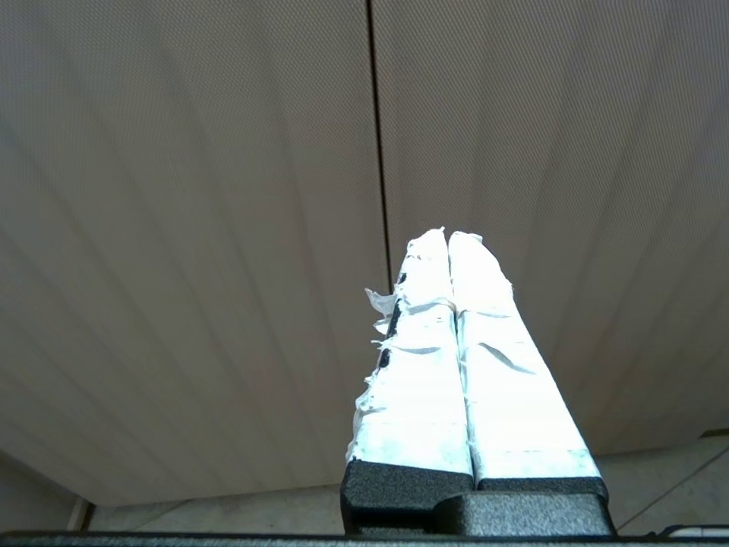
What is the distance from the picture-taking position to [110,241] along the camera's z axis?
0.332 metres

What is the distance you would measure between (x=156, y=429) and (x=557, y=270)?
17.29 inches

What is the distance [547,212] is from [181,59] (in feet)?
0.764

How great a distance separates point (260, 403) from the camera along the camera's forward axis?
509mm

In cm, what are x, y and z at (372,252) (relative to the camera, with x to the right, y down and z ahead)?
(0.7, -1.4, 34.7)

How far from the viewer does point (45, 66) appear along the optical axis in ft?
0.812

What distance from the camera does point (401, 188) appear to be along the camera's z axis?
0.305 metres

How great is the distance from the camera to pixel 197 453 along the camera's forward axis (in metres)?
0.594

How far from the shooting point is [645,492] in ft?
2.264

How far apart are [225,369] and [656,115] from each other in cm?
38.7

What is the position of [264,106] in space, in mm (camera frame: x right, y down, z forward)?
(-51, -86, 263)

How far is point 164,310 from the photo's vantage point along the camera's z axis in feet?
1.268

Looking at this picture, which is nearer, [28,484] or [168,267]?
[168,267]

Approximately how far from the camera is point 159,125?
27.1cm

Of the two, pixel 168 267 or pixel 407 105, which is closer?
pixel 407 105

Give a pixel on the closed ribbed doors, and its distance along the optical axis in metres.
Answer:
(222, 228), 0.326 metres

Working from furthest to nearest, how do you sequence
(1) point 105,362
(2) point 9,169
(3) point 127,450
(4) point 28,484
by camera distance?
(4) point 28,484
(3) point 127,450
(1) point 105,362
(2) point 9,169

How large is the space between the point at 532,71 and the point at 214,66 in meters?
0.159
